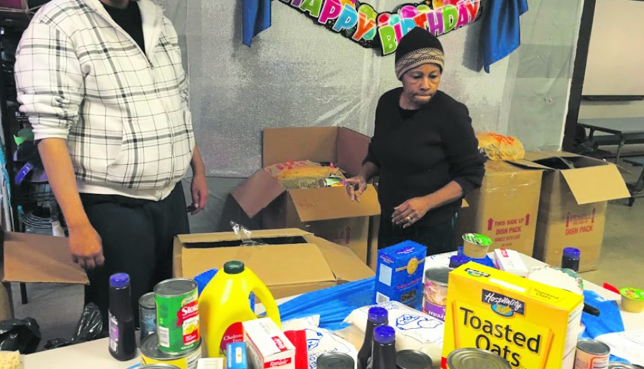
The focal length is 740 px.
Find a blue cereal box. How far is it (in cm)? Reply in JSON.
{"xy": [400, 273], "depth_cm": 149.2}
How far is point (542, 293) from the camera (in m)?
1.179
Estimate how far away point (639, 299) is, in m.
1.600
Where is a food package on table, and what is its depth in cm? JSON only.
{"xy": [406, 328], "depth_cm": 135.9}
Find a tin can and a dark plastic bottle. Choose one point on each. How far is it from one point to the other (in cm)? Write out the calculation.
Tin can: pixel (177, 315), depth ≈ 120.5 cm
Dark plastic bottle: pixel (121, 319), depth ≈ 130.7 cm
Difference across the image ≈ 12.2 cm
Depth difference = 130.7 − 120.5 = 10.2 cm
Total distance = √(difference across the image² + depth difference²) = √(12.2² + 10.2²) = 15.9 cm
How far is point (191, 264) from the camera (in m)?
1.692
